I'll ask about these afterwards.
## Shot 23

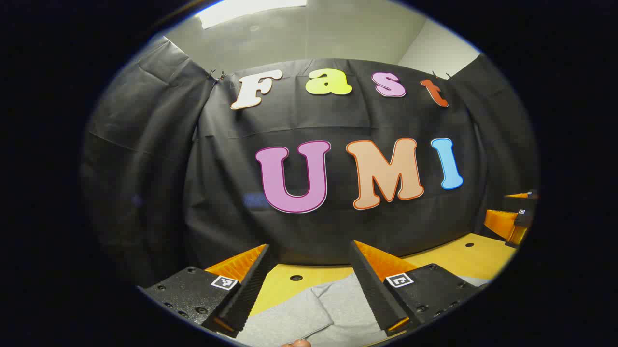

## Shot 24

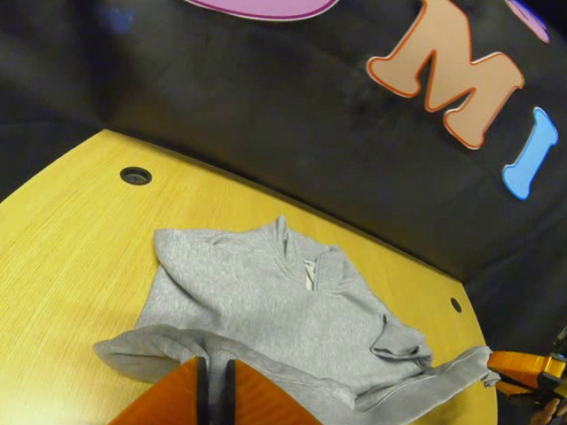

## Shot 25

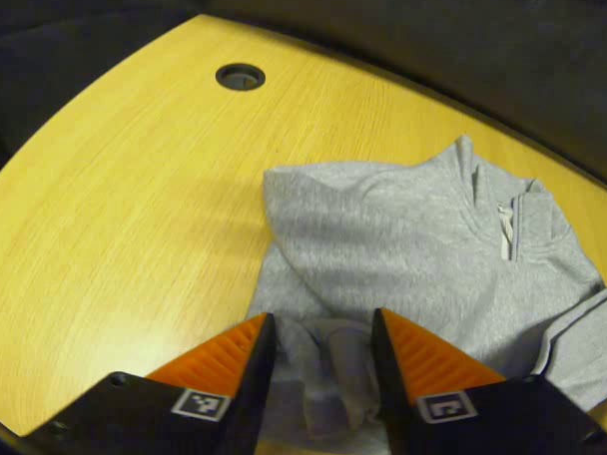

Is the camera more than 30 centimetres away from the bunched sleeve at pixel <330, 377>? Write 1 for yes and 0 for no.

0

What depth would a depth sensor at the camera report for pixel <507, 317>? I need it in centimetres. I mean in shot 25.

Maybe 20.1 centimetres.

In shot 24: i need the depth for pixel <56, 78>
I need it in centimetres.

About 29.7 centimetres from the camera.

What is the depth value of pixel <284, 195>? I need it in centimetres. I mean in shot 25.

Approximately 20.2 centimetres.

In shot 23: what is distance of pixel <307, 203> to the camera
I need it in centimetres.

Roughly 59.1 centimetres.

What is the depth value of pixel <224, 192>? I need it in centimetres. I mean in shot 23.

Somewhere near 62.0 centimetres.

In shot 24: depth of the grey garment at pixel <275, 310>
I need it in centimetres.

Close to 29.3 centimetres.

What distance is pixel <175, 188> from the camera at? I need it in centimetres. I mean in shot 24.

42.9 centimetres, roughly.

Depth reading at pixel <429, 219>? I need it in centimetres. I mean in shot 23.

It's 50.1 centimetres away.

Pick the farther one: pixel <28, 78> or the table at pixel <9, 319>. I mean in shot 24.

I'd go with pixel <28, 78>.

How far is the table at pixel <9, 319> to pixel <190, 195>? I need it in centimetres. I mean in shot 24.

Around 33.1 centimetres.

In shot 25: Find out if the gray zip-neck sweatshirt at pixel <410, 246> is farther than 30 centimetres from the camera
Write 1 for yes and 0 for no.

0

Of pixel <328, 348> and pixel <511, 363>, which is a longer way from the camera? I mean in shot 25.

The farther one is pixel <511, 363>.

